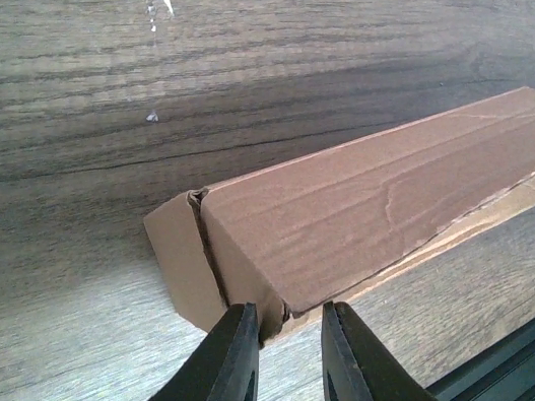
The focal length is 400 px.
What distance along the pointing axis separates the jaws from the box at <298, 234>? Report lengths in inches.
The forward distance from the fingertips along the gripper's axis to the box at <298, 234> is 0.7 inches.

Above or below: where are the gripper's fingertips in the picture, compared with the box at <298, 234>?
The gripper's fingertips appear below the box at <298, 234> in the picture.

